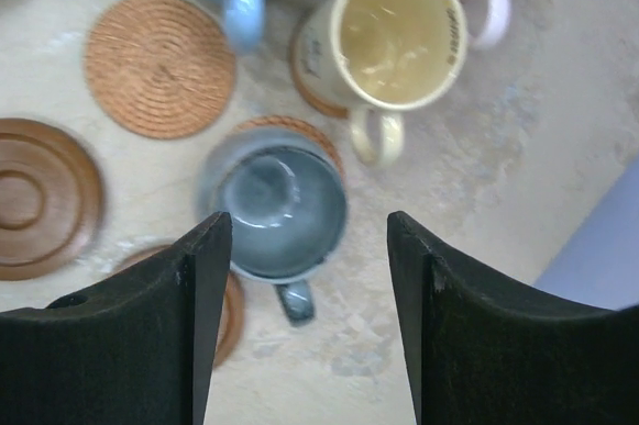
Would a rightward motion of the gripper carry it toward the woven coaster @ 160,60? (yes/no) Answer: No.
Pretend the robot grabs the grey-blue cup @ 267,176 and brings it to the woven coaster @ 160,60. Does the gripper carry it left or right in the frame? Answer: left
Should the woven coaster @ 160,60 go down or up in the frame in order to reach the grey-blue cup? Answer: down
